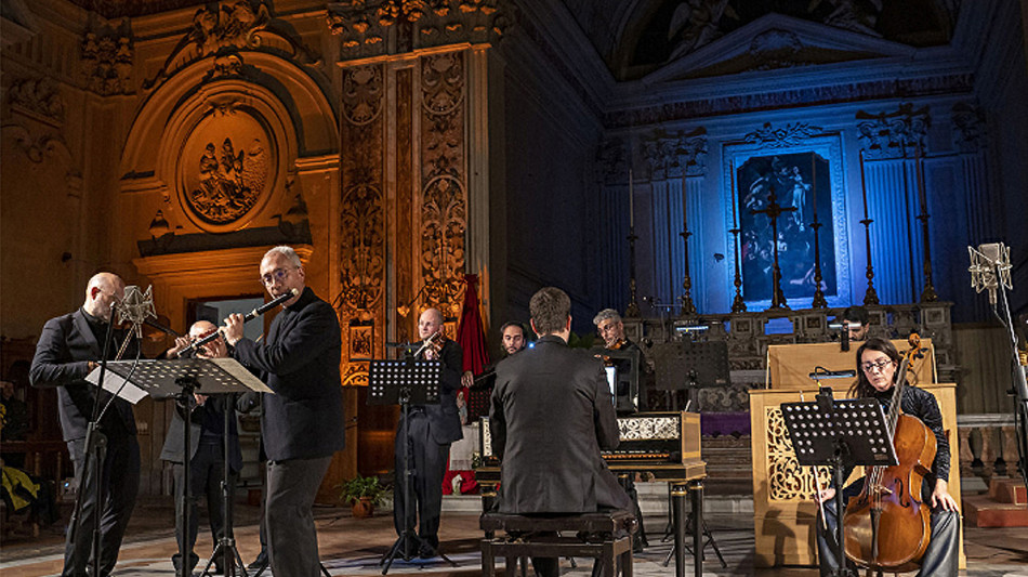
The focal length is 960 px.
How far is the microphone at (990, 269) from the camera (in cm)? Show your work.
Edges: (993, 242), (993, 304)
Real size parallel to the image plane ≈ 33.2 cm
Size in pixels = 304 - 242 = 62 px
Distance = focal length · real size / size in pixels = 960 · 33.2 / 62 = 514.1 cm
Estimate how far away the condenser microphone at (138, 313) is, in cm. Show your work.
Edges: (137, 285), (137, 337)
Real size parallel to the image plane ≈ 25.8 cm
Size in pixels = 337 - 285 = 52 px
Distance = focal length · real size / size in pixels = 960 · 25.8 / 52 = 476.3 cm
